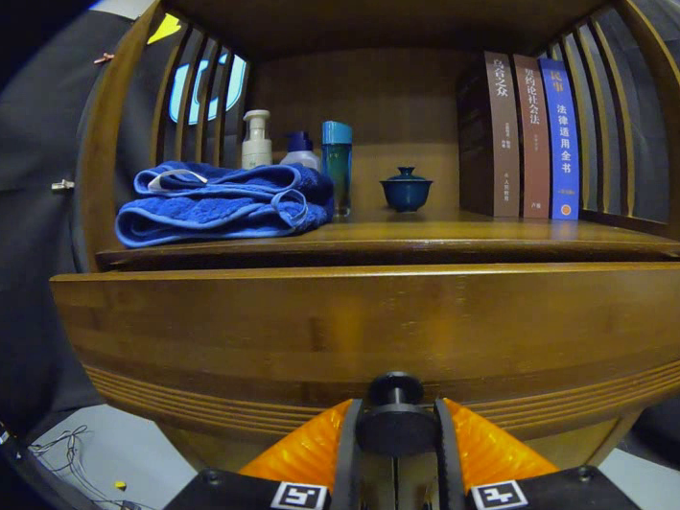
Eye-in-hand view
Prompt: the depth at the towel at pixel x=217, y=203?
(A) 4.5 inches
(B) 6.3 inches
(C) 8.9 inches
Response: (C)

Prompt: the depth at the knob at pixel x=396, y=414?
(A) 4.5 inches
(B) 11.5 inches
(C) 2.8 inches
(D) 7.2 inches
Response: (A)

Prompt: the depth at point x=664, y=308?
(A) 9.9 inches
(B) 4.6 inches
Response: (B)

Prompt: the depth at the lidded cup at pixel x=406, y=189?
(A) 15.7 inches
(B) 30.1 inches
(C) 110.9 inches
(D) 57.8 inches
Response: (A)

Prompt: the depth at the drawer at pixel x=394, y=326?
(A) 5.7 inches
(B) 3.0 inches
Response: (A)

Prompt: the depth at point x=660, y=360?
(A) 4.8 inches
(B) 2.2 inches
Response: (A)

